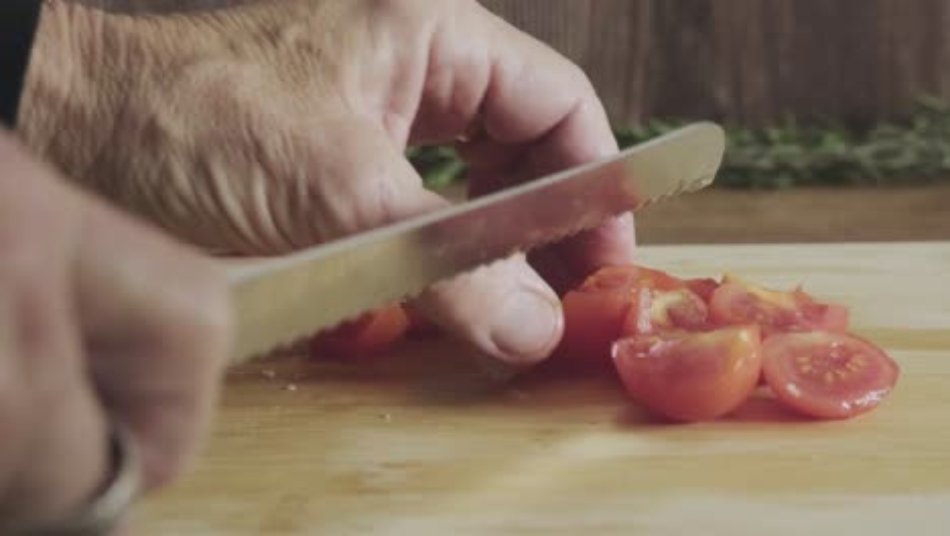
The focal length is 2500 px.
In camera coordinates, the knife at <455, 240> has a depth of 21 in.
